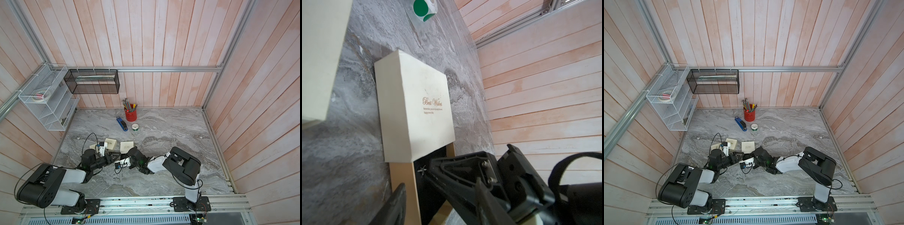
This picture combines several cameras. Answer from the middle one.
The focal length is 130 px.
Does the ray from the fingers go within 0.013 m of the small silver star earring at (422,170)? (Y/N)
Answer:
N
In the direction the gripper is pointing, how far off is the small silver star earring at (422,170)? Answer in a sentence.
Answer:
Measured along the approach axis, the fingertips are short of the small silver star earring at (422,170) by 3 cm.
